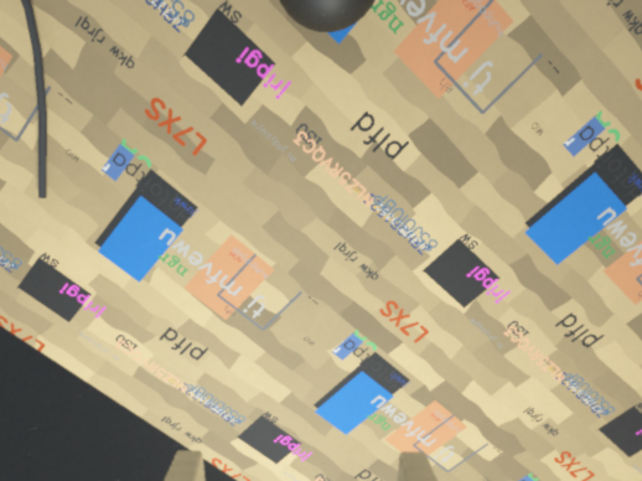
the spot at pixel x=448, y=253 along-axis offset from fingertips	12.6 inches.
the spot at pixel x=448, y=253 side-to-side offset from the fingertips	Right 4.6 inches.
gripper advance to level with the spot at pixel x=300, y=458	13.2 inches.
